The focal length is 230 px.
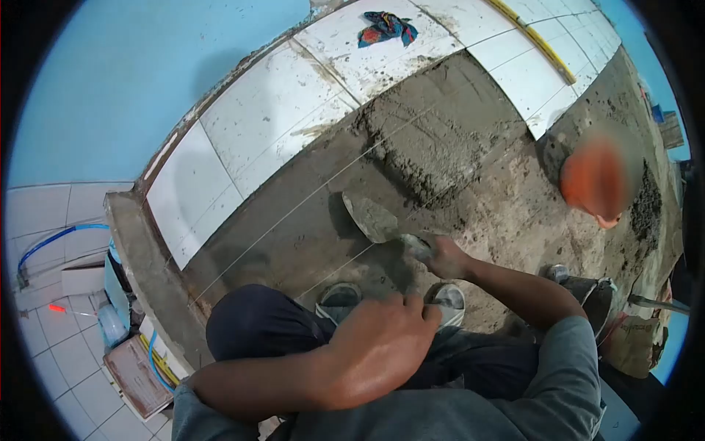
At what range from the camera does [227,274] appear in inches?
25.28

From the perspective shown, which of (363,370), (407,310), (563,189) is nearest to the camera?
(363,370)

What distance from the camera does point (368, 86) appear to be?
1.665ft

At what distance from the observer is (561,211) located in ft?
1.728

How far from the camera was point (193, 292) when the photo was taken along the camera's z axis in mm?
668

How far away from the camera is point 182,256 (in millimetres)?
604

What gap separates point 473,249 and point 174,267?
1.044m

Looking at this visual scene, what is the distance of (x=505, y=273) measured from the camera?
327 millimetres

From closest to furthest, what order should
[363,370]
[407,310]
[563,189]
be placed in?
1. [363,370]
2. [407,310]
3. [563,189]

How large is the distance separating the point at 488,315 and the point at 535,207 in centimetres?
37.4

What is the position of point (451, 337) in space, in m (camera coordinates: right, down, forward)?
(0.242, 0.286, 0.476)

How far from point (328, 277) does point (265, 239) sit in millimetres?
212

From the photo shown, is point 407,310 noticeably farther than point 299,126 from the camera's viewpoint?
No

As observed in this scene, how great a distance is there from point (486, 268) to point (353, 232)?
0.351 m

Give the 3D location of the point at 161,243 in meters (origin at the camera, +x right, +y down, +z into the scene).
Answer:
(-0.751, 0.083, 0.646)

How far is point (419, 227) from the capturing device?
1.909 feet

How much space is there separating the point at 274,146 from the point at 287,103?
12.5 centimetres

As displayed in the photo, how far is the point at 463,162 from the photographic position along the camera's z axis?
517 mm

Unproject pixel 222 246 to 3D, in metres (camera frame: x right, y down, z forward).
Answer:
(-0.401, 0.073, 0.608)

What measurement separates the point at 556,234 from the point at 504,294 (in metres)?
0.469

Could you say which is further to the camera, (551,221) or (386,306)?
(551,221)

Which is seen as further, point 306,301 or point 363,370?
point 306,301

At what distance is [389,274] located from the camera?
0.606 metres
